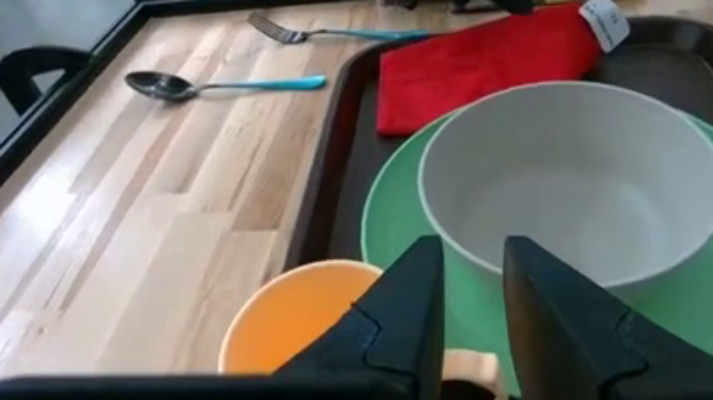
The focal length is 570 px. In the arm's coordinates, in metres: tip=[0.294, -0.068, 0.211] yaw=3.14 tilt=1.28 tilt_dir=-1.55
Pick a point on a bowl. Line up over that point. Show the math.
Bowl: at (568, 164)
Going straight down, the gripper lands: below the image
Offset right in the image ~ 0.072 m
Offset up in the image ~ 0.243 m
Image right, in the arm's axes = (cos(yaw), sin(yaw)) = (cos(3.14), sin(3.14)) = (-1.000, 0.002)
Image up, in the arm's axes = (-sin(yaw), cos(yaw)) = (-0.002, -1.000)
Move = offset right * image right + offset up * image up = 0.072 * (-1.000, 0.002) + 0.243 * (-0.002, -1.000) = (-0.072, -0.243) m
Goal = tip + move = (0.294, -0.068) + (-0.072, -0.243) = (0.222, -0.311) m
Distance to move = sqrt((-0.072)**2 + (-0.243)**2) = 0.253 m
Lined up already (within 0.02 m)? 0.253 >= 0.02, so no
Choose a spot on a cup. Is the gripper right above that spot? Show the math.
Cup: at (302, 302)
Going straight down, the gripper lands: below the image
Offset right in the image ~ -0.081 m
Offset up in the image ~ 0.099 m
Image right, in the arm's axes = (cos(yaw), sin(yaw)) = (cos(3.14), sin(3.14)) = (-1.000, 0.002)
Image up, in the arm's axes = (-sin(yaw), cos(yaw)) = (-0.002, -1.000)
Move = offset right * image right + offset up * image up = -0.081 * (-1.000, 0.002) + 0.099 * (-0.002, -1.000) = (0.081, -0.099) m
Goal = tip + move = (0.294, -0.068) + (0.081, -0.099) = (0.375, -0.167) m
Distance to move = sqrt(0.081**2 + (-0.099)**2) = 0.128 m
Lined up (within 0.02 m)? 0.128 >= 0.02, so no
